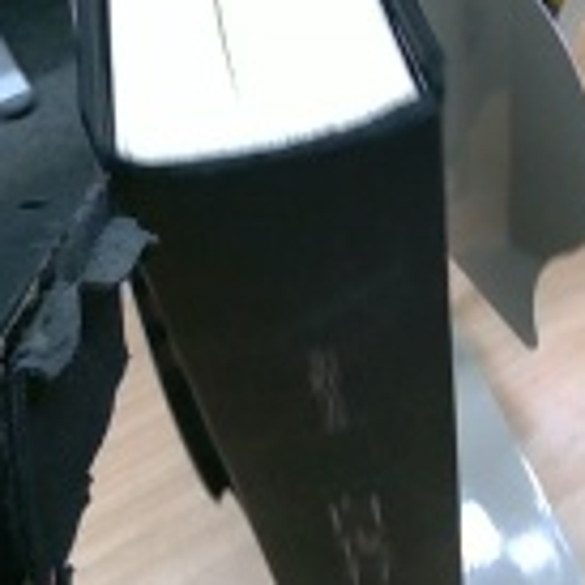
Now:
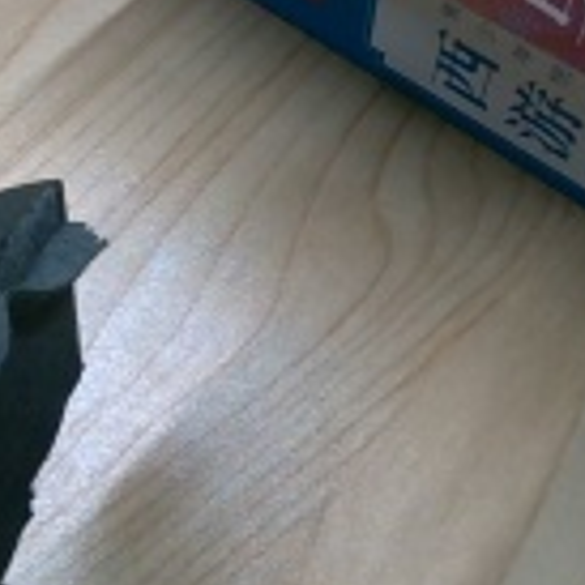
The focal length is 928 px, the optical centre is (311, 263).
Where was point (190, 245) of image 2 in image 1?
out of view
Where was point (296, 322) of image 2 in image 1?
out of view
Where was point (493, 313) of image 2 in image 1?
out of view
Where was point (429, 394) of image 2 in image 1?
out of view
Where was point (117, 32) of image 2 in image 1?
out of view
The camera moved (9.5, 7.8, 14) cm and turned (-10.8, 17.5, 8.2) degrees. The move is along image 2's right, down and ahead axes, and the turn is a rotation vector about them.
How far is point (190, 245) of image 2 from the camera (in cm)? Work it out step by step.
In image 1: out of view, so can't triangulate
Depth by eye ≈ 13.2 cm
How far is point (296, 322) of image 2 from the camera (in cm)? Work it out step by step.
In image 1: out of view, so can't triangulate
Depth by eye ≈ 12.6 cm
